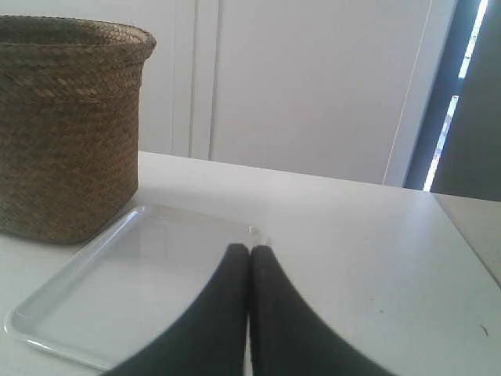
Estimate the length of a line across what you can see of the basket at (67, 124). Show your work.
Actual size ≈ 30.0 cm
Opposite edges: (78, 19), (78, 243)
Size in pixels = 243 - 19 = 224 px
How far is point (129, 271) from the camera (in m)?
0.425
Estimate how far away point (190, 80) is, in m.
0.884
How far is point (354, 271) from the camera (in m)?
0.458
